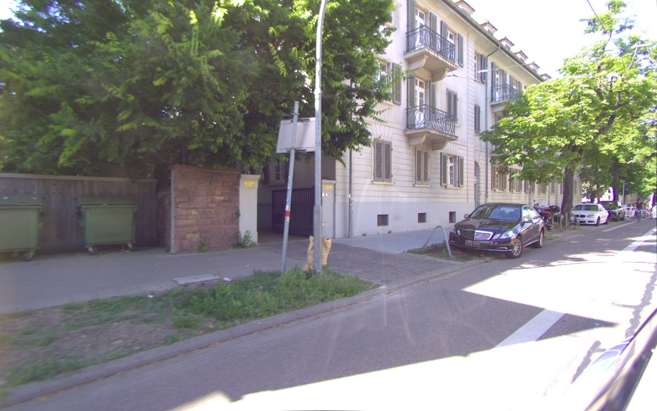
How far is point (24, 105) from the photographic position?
645 centimetres

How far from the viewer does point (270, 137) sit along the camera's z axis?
8314 millimetres

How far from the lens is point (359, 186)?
515 inches

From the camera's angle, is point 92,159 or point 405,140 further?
point 405,140

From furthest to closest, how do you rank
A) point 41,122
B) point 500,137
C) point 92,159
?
point 500,137 → point 92,159 → point 41,122

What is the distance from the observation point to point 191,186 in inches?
343

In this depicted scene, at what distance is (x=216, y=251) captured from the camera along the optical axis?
353 inches

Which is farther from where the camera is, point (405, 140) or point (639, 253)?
point (405, 140)

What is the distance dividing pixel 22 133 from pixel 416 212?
13.8 metres

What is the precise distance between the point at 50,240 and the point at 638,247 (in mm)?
17233

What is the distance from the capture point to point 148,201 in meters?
10.2

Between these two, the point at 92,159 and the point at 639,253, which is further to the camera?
the point at 639,253

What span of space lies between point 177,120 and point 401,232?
993 centimetres

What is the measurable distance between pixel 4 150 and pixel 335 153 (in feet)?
26.0

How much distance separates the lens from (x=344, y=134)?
10.1 metres

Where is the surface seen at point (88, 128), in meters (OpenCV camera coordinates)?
(-4.50, -1.34, 6.49)

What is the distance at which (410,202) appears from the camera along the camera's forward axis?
606 inches

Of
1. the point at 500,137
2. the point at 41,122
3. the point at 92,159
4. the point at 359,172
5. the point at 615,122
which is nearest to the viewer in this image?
the point at 41,122

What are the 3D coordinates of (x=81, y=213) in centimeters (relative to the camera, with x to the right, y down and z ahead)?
(-606, 29, 847)

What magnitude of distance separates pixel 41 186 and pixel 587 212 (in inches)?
1059

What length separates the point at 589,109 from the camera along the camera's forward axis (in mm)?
16808

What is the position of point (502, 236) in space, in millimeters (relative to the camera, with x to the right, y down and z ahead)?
(4822, 914, 9168)

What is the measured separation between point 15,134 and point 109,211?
2.66 meters
